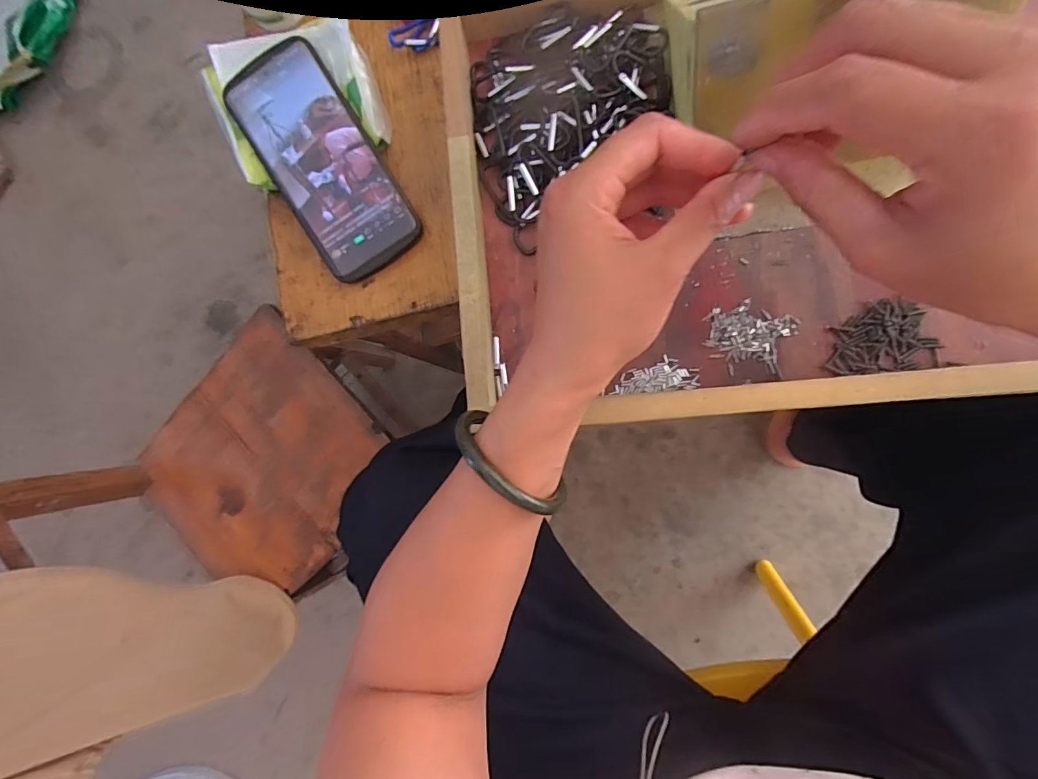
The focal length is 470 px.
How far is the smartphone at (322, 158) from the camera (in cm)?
34.8
